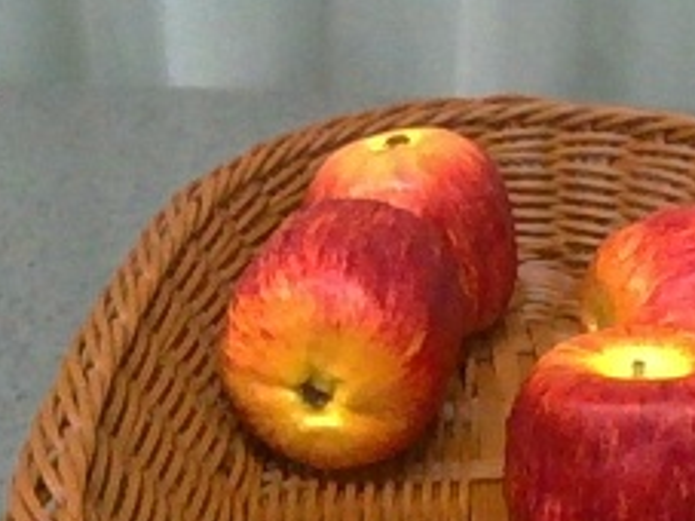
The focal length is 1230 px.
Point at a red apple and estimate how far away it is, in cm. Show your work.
Position in the image: (427, 170)
Edge pixels: (357, 141), (516, 275)
Apparent size = sqrt((516 - 357)^2 + (275 - 141)^2) = 208 px
True size ≈ 6.7 cm
Distance = focal length * true size / apparent size = 1230 * 6.7 / 208 = 39.6 cm
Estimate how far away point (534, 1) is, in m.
0.654
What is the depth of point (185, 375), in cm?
33.5
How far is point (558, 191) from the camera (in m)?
0.459
